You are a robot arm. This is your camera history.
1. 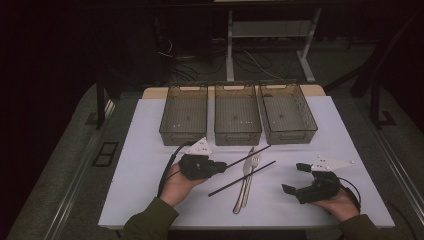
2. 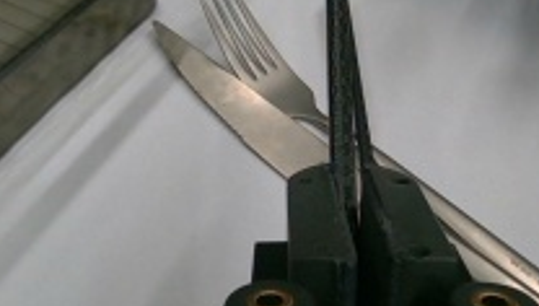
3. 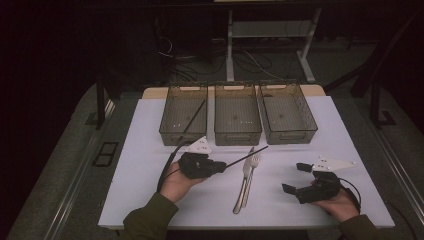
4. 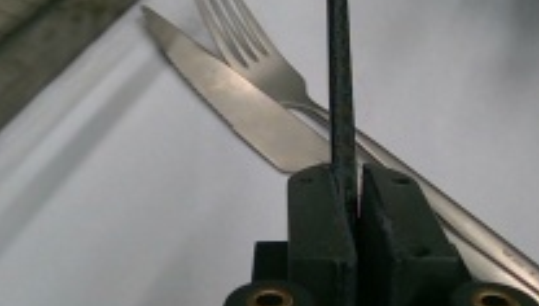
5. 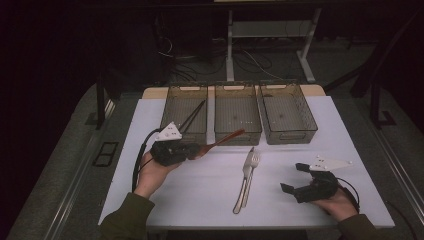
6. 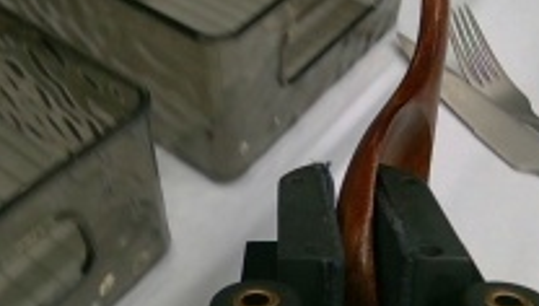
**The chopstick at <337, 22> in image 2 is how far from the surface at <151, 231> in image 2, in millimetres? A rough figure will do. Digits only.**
99

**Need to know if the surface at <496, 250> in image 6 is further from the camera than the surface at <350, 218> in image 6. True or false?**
true

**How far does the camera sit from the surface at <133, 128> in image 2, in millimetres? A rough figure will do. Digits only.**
217

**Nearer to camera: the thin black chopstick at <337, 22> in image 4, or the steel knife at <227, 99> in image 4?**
thin black chopstick

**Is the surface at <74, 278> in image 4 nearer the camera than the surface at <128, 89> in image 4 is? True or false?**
true

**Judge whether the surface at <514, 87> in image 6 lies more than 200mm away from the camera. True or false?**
true

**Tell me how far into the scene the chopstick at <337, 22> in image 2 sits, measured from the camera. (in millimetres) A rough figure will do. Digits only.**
130

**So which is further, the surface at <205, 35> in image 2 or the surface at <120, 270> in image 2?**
surface at <205, 35> in image 2

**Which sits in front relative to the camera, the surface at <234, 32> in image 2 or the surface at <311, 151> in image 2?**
surface at <311, 151> in image 2

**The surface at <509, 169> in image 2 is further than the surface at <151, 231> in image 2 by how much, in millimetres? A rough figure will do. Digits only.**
32

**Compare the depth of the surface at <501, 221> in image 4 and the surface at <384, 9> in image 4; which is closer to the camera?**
surface at <501, 221> in image 4

